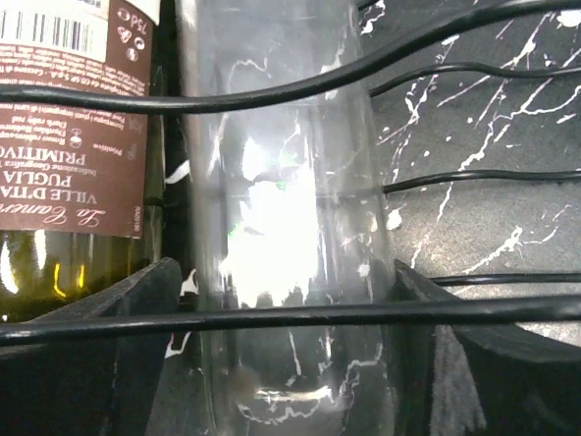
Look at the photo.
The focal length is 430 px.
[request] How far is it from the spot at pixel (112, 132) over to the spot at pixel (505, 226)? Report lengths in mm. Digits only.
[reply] 145
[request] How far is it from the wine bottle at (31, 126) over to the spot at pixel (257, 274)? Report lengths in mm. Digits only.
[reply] 77
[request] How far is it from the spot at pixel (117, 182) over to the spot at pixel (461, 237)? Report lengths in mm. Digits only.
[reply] 127
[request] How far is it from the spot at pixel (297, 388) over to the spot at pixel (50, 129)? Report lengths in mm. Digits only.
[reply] 101
